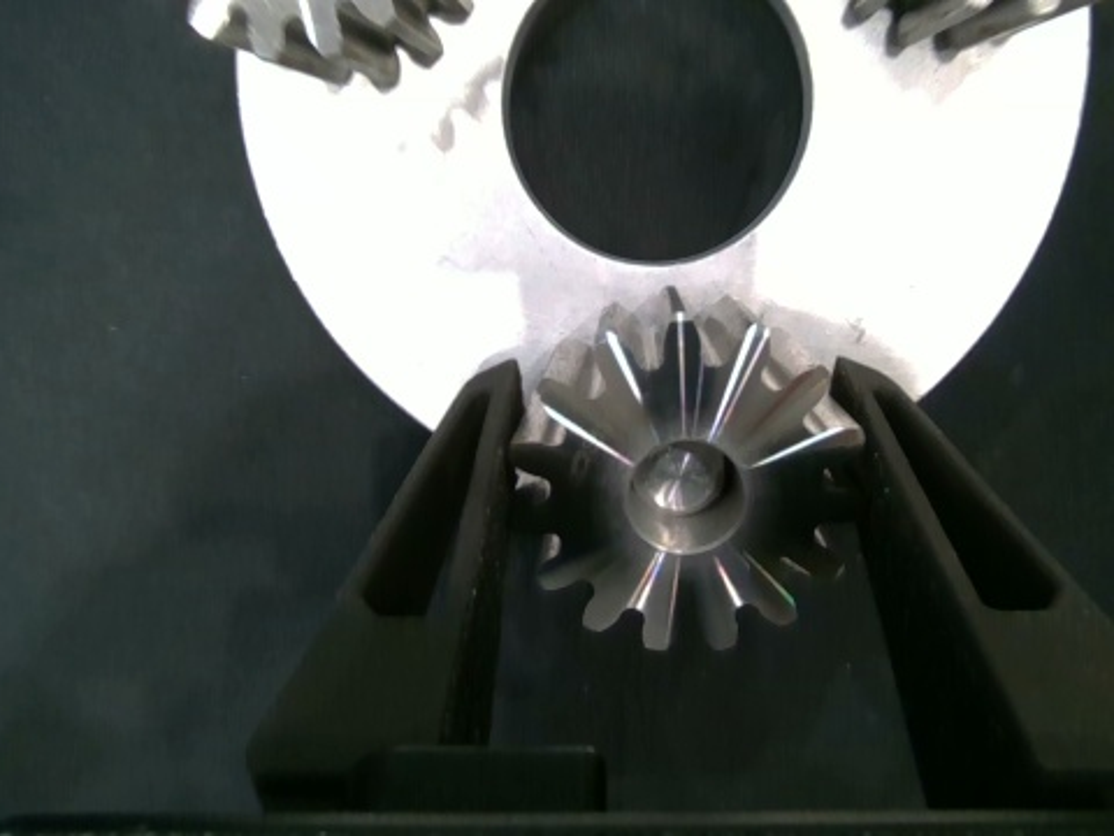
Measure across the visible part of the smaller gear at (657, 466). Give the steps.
Actual size ≈ 4.7 cm
Endpoints: (516, 438), (848, 505)
Size in pixels = √((848 − 516)² + (505 − 438)²) = 339 px
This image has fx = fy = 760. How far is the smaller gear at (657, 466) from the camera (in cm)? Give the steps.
Depth = focal length × actual size ÷ size in pixels = 760 × 4.7 ÷ 339 = 10.5 cm
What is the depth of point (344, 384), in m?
0.14
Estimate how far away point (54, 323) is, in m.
0.14
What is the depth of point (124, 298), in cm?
14.1
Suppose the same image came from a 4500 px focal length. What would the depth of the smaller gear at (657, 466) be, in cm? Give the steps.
Depth = focal length × actual size ÷ size in pixels = 4500 × 4.7 ÷ 339 = 62.4 cm
